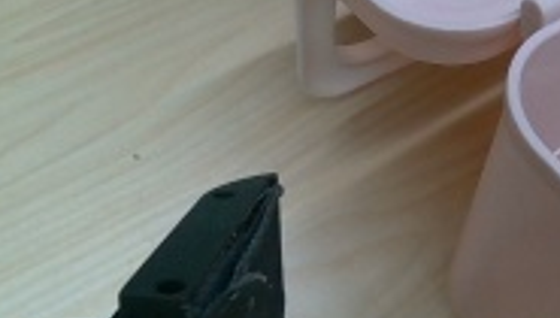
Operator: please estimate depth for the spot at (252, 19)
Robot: Maybe 33.2 cm.
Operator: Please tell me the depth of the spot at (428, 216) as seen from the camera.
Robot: Estimated at 26.9 cm.
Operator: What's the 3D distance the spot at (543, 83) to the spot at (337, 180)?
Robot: ~12.5 cm
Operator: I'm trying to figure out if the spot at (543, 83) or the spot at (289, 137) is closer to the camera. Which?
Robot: The spot at (543, 83), it seems.
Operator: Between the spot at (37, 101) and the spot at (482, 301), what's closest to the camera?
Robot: Pretty sure it's the spot at (482, 301).
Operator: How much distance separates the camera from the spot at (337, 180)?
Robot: I'd estimate 28.0 cm.
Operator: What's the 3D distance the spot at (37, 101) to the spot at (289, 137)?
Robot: 11.0 cm
